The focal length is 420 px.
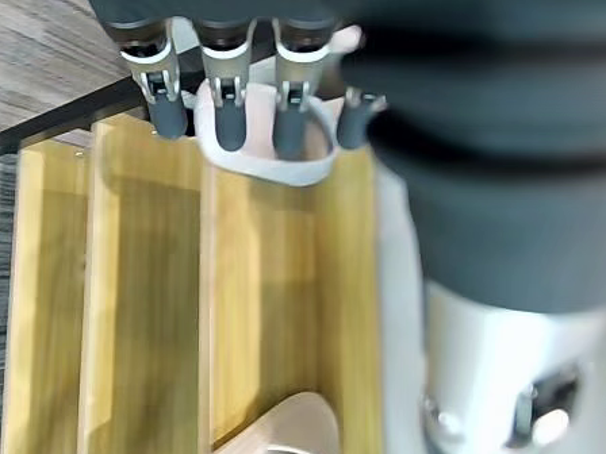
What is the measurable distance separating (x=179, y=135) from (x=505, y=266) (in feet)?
0.45

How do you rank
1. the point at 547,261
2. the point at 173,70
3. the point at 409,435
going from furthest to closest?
the point at 409,435 > the point at 173,70 > the point at 547,261

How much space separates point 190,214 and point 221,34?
48.7 cm

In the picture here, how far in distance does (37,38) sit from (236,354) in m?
0.68

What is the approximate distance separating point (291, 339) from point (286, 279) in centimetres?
7.6

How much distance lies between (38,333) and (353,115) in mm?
642

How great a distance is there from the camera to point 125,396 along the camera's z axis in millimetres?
511

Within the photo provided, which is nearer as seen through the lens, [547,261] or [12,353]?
[547,261]

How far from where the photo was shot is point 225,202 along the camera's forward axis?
0.42 m

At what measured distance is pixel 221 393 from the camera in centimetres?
40.3

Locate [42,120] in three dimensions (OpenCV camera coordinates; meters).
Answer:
(-0.347, -0.141, 0.540)

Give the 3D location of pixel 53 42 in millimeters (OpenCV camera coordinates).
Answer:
(-457, -337, 737)

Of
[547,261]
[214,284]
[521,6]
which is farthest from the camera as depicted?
[214,284]

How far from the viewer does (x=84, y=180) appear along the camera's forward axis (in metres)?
0.65

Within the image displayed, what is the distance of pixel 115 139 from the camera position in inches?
20.10

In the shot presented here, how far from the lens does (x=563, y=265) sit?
2.92 inches

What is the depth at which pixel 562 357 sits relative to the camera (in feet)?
0.35

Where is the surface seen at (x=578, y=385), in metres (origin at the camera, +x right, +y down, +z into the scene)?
(0.091, 0.053, 0.144)

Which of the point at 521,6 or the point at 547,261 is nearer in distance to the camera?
the point at 521,6

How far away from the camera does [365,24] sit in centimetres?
6.9

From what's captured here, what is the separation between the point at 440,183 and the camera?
6.9 centimetres

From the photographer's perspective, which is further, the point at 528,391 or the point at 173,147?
the point at 173,147

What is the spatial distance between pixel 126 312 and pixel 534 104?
1.768ft
